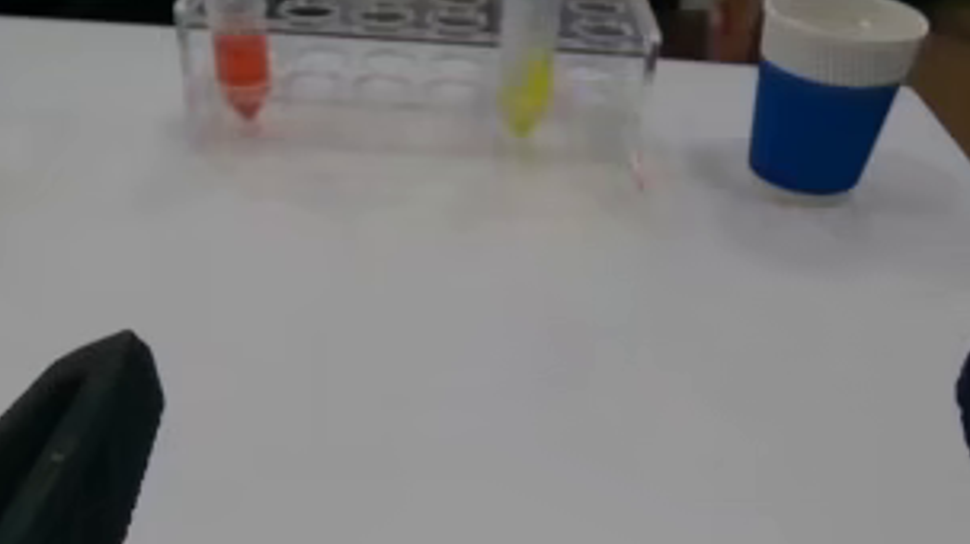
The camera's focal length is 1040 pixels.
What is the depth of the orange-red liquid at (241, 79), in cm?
52.0
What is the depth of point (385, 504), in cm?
35.2
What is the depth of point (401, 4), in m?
0.564
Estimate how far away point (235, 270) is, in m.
0.458
